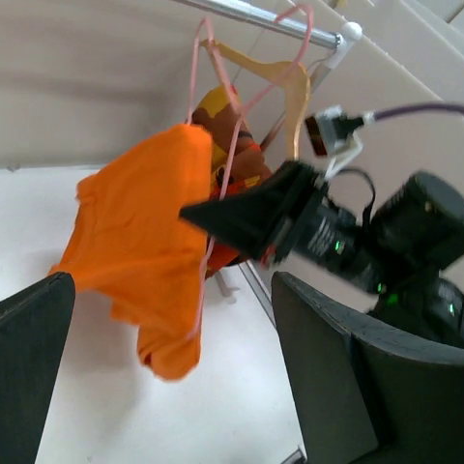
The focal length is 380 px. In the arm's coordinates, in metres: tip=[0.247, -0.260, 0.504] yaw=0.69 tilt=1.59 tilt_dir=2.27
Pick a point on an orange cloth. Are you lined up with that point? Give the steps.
Orange cloth: pixel (132, 251)
Where the gripper would land if it went straight down: below the image
Offset right in the image ≈ 0.055 m
Offset up in the image ≈ 0.201 m
Image right, in the arm's axes = (cos(yaw), sin(yaw)) = (cos(0.69), sin(0.69)) = (0.771, 0.637)
Image up, in the arm's axes = (-sin(yaw), cos(yaw)) = (-0.637, 0.771)
Move = offset right * image right + offset up * image up = 0.055 * (0.771, 0.637) + 0.201 * (-0.637, 0.771) = (-0.086, 0.190) m
Target = tip + move = (0.247, -0.260) + (-0.086, 0.190) = (0.161, -0.070) m
Length of the move = sqrt((-0.086)^2 + 0.190^2) = 0.209 m
Lined up (within 0.02 m)? 0.209 >= 0.02, so no
